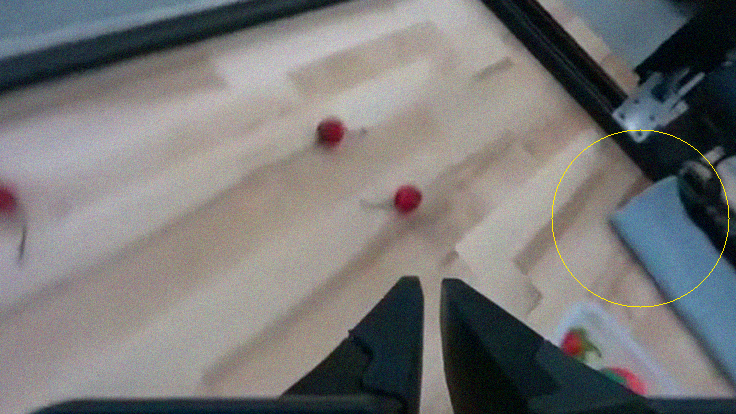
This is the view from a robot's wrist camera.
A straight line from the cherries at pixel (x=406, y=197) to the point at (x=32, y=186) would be 26 cm long.
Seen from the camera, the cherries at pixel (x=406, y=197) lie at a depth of 41 cm.
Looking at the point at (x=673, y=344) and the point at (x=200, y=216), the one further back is the point at (x=673, y=344).
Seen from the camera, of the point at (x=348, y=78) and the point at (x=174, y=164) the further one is the point at (x=348, y=78).
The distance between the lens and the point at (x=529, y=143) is 54 cm.
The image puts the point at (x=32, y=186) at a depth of 31 cm.
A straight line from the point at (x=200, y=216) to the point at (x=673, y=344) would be 46 cm long.
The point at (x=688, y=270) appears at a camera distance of 52 cm.
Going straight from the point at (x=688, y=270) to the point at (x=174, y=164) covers 54 cm.
